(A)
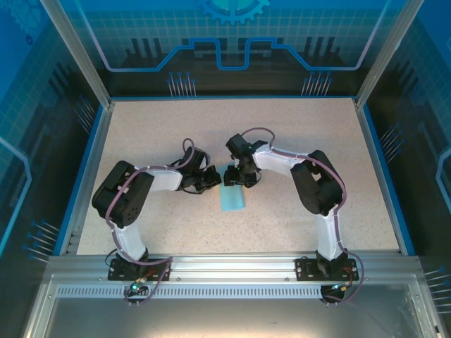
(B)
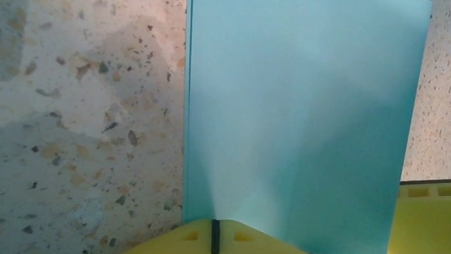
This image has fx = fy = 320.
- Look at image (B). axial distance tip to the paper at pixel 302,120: 26 millimetres
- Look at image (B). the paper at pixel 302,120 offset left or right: Right by 28 millimetres
